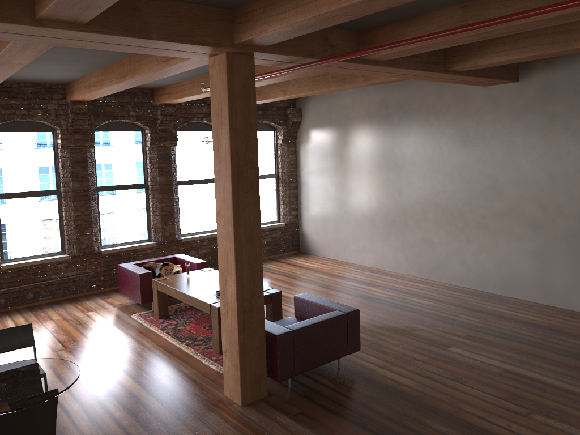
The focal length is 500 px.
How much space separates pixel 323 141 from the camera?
10.2m

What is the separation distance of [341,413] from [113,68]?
4.69 m

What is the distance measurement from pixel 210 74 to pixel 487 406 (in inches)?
147

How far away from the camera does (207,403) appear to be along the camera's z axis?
4530mm

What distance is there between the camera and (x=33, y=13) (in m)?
3.14

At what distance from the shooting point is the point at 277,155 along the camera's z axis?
10746 millimetres

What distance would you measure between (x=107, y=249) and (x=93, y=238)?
314 mm

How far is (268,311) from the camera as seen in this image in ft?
20.0

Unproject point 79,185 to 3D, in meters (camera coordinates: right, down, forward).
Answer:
(-3.39, -0.14, 8.07)

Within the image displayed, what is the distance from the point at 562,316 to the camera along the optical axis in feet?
21.1

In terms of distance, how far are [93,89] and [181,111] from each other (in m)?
2.40

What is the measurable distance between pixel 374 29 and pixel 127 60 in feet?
9.45

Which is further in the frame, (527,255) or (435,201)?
(435,201)

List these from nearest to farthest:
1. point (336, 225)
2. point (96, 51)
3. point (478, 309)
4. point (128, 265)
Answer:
point (96, 51), point (478, 309), point (128, 265), point (336, 225)

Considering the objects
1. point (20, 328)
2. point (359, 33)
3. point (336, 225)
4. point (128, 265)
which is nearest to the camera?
point (20, 328)

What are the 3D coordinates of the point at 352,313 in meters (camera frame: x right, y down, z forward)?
(0.63, 1.21, 5.10)

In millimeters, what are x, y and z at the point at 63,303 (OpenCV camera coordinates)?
(-3513, 1692, 7790)

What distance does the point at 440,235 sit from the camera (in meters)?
8.18

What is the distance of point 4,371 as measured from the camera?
125 inches

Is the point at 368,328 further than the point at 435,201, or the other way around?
the point at 435,201

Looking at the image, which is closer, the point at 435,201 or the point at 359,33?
the point at 359,33

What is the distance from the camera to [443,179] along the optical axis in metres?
8.06

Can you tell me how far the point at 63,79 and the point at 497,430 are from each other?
272 inches
